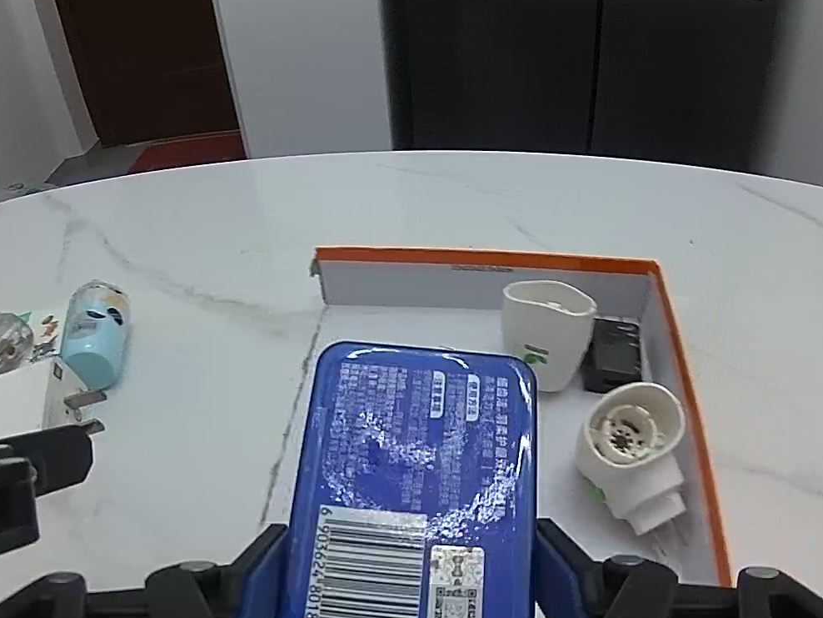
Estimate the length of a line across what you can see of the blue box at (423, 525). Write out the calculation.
Actual size: about 5.0 cm
Endpoints: (289, 517), (533, 533)
Size in the image = sqrt((533 - 289)^2 + (533 - 517)^2) = 245 px
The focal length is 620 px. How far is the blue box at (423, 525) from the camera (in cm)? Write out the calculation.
Depth = focal length * actual size / size in the image = 620 * 5.0 / 245 = 12.7 cm
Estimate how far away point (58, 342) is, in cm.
39.7
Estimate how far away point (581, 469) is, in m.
0.305
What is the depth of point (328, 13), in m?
1.115
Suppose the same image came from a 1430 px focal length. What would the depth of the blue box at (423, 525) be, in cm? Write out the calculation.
Depth = focal length * actual size / size in the image = 1430 * 5.0 / 245 = 29.2 cm
